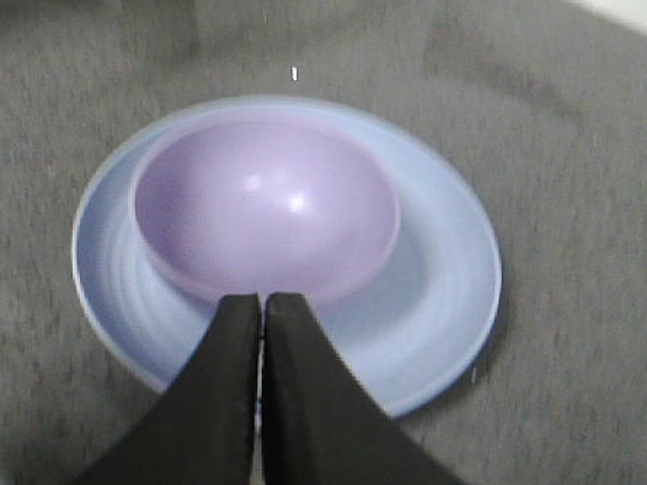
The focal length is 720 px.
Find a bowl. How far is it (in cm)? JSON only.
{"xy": [260, 201], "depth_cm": 42.9}
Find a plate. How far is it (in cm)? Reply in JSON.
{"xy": [413, 328], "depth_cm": 37.2}
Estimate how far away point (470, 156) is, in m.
0.483
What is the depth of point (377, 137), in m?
0.453
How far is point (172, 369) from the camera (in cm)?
33.6
